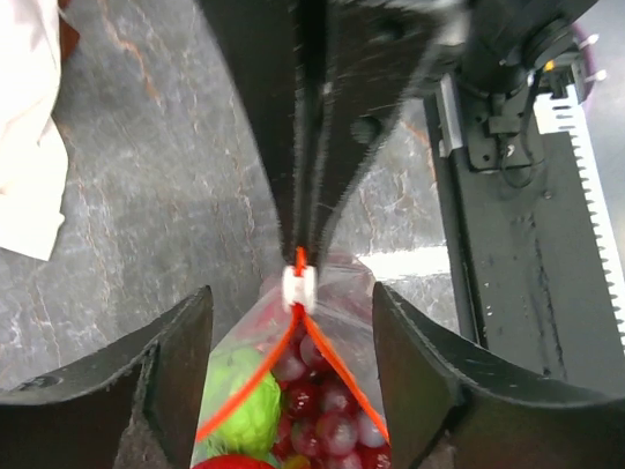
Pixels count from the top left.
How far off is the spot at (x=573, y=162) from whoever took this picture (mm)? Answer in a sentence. From the lens, the spot at (x=573, y=162) is about 431 millimeters away.
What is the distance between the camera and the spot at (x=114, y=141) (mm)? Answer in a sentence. The z-distance from the camera to the spot at (x=114, y=141) is 448 millimeters.
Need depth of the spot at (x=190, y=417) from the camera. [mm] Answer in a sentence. In this image, the depth of the spot at (x=190, y=417) is roughly 115 millimeters.
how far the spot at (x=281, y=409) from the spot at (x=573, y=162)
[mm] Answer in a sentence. Taking depth into account, the spot at (x=281, y=409) and the spot at (x=573, y=162) are 356 millimeters apart.
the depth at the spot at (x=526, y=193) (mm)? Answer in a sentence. The spot at (x=526, y=193) is at a depth of 425 millimeters.
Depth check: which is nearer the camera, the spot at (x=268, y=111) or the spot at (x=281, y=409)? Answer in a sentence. The nearer to the camera, of the spot at (x=268, y=111) and the spot at (x=281, y=409), is the spot at (x=268, y=111).
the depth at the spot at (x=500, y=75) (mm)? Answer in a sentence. The estimated depth of the spot at (x=500, y=75) from the camera is 406 millimeters.
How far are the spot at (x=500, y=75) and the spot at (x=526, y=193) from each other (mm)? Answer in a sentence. Measured in 3D, the distance from the spot at (x=500, y=75) to the spot at (x=526, y=193) is 109 millimeters.
